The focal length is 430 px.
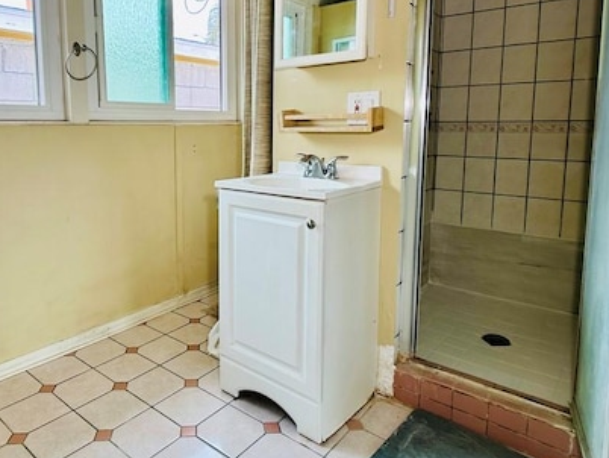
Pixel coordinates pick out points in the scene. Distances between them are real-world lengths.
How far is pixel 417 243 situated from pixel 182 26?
1.83m

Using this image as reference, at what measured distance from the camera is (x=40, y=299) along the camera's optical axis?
1893mm

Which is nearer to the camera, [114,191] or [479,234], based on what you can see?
[114,191]

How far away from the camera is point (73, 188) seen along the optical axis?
193 cm

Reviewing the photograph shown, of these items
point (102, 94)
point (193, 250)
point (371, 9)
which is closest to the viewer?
point (371, 9)

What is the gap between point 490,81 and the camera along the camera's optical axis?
8.94 feet

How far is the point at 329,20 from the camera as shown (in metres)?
1.73

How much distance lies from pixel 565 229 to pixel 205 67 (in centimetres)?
232

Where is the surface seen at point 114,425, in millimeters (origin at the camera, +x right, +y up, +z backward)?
(-723, -734, -1600)

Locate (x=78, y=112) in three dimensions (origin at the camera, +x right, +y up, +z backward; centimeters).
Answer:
(-111, 56, -189)

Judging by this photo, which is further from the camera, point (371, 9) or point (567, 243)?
point (567, 243)

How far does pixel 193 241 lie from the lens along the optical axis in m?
2.65

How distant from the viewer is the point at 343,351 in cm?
167

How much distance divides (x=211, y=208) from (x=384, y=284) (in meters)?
1.33

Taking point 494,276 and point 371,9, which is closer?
point 371,9

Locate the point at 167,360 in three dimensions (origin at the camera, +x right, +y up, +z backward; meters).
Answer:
(-0.67, -0.63, -2.06)

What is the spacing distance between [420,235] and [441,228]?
1241mm

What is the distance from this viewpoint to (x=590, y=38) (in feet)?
7.99

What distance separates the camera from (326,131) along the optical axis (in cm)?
176

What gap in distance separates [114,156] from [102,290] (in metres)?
0.71

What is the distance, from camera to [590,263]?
65.0 inches

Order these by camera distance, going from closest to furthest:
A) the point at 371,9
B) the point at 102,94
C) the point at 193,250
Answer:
the point at 371,9 < the point at 102,94 < the point at 193,250

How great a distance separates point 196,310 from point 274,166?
1.10m
